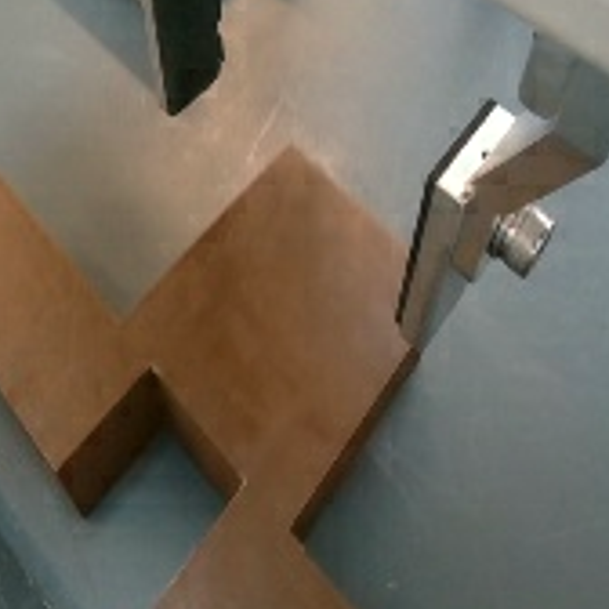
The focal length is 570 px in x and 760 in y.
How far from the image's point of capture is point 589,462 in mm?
180

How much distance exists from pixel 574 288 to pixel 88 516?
0.563 ft

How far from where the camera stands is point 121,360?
0.144 m

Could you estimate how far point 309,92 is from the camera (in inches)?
9.22

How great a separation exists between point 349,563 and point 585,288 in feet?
0.377

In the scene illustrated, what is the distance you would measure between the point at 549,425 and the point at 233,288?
0.345 ft

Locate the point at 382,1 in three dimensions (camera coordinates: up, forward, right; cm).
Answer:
(10.5, 26.3, 3.6)

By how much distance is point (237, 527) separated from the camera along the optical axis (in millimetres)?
131

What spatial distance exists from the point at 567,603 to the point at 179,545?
0.108m

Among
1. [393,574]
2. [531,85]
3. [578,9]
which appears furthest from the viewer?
[393,574]

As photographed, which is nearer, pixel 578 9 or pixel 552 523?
pixel 578 9

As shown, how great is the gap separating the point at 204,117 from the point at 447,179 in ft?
0.444

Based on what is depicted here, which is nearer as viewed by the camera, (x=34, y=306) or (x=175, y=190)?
(x=34, y=306)

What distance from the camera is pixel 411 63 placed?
24.7 cm

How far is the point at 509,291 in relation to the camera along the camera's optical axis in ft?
0.665

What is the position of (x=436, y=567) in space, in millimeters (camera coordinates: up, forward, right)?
(-55, 162, 37)

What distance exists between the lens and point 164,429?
0.170 metres

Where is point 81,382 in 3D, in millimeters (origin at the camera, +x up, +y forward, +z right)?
(-15, 141, -57)

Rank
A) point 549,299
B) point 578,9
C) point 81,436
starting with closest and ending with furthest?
point 578,9
point 81,436
point 549,299

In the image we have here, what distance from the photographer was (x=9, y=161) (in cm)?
20.5

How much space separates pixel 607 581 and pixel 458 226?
0.102m

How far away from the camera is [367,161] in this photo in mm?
222

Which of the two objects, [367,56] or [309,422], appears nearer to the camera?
[309,422]
